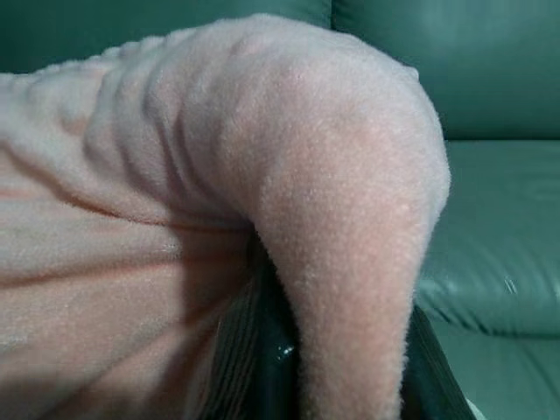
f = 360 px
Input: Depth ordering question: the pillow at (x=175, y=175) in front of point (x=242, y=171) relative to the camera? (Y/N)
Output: N.
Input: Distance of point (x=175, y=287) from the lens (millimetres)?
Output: 101 mm.
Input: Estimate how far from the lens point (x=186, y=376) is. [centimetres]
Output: 9 cm.
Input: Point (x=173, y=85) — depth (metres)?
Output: 0.10 m.
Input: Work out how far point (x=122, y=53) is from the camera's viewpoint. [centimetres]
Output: 14 cm.
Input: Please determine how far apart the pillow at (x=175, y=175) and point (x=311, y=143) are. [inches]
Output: 2 in.
